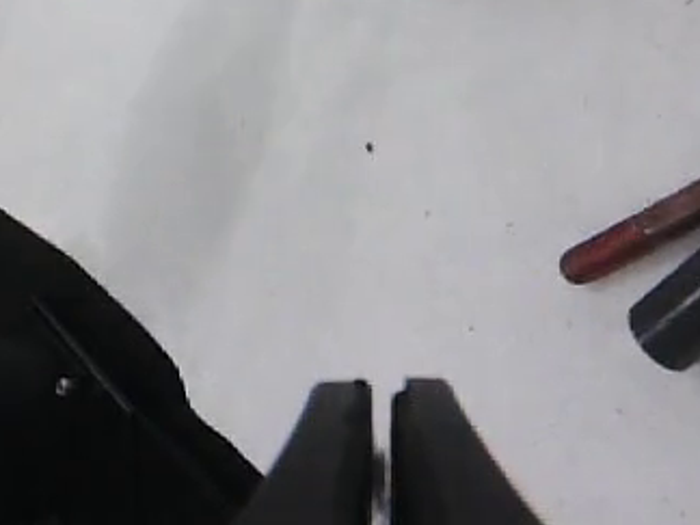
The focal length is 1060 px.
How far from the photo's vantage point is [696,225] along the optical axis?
0.777 ft

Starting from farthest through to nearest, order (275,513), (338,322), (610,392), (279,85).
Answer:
(279,85) → (338,322) → (610,392) → (275,513)

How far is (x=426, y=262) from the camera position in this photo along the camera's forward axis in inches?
12.30

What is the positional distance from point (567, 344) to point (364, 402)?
0.16 meters

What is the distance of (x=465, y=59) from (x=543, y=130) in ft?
0.14

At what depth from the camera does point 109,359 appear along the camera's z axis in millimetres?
462

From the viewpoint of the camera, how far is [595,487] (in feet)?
0.84

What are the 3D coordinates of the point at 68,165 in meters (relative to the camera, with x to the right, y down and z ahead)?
(-0.140, -0.049, 0.530)

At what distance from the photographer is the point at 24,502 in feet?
1.56

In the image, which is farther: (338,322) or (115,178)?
(115,178)

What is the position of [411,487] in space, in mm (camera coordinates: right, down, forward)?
(5, 20, 95)

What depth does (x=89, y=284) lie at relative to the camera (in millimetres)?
492

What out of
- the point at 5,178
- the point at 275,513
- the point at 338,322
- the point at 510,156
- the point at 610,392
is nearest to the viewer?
the point at 275,513

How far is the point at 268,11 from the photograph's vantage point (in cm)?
40.1

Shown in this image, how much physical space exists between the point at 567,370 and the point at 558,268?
0.03 metres

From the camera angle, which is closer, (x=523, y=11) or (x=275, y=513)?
(x=275, y=513)

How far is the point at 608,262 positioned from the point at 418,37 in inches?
4.39

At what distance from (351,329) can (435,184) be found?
0.183 feet

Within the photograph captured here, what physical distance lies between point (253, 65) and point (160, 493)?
166 mm

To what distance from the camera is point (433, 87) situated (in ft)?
1.05

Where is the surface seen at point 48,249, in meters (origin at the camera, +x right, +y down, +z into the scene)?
(-0.150, -0.007, 0.535)

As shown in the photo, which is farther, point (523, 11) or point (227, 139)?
point (227, 139)

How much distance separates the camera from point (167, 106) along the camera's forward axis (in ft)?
1.49
